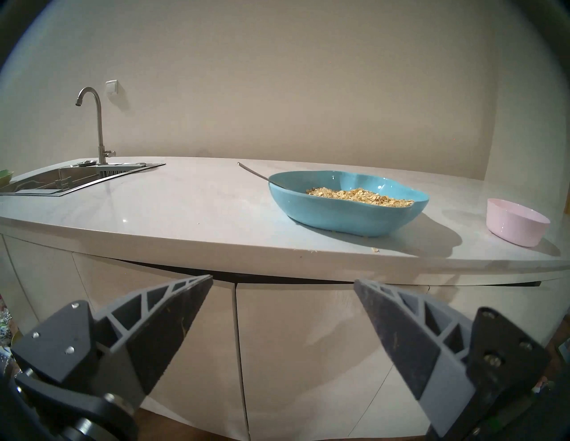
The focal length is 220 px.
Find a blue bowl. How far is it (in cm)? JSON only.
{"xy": [335, 215], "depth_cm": 25.3}
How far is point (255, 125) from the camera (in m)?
1.117
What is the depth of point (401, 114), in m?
1.067
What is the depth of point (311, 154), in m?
1.166
